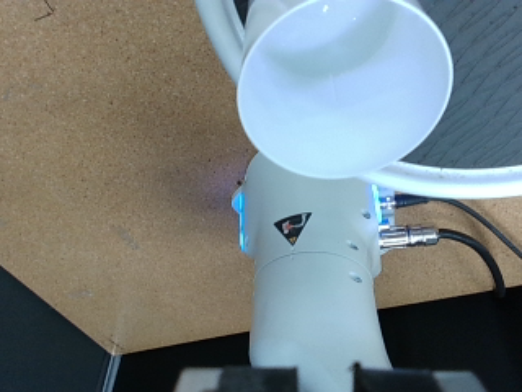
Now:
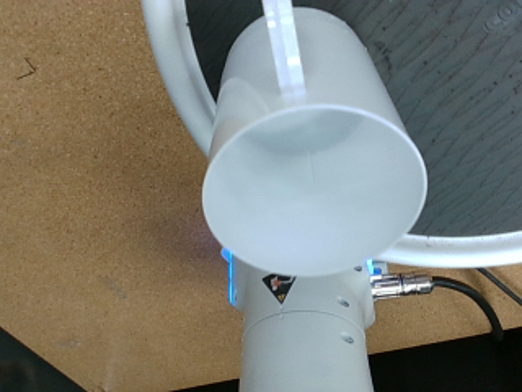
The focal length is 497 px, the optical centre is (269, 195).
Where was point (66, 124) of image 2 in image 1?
[82, 69]
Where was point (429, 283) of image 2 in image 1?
[436, 235]
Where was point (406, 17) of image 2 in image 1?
out of view
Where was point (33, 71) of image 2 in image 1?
[51, 12]
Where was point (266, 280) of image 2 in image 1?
[278, 224]
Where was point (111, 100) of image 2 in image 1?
[128, 43]
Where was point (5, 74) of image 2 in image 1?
[24, 15]
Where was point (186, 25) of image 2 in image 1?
out of view
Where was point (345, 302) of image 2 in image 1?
[354, 246]
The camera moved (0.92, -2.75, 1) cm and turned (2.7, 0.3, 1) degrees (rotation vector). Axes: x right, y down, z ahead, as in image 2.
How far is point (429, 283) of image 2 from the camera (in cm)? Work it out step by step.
Same point in image 1: (436, 235)
Lens distortion: small
With the camera's turn undone = (436, 235) rotated by (-2.7, -0.3, -1) degrees = (435, 256)
Parallax in y = 256 - 283 = -27 px
Pixels from centre = 256 - 195 = 61 px
Depth = (focal length × move down - pixels from centre × move ahead) / parallax = (497 × (-2.75) - 61 × 1) / (-27) = (-1366.75 - 61) / (-27) = -1427.75 / (-27) = 52.9 cm
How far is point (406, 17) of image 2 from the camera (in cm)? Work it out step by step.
Same point in image 1: out of view, so can't triangulate
Depth ≈ 20.8 cm
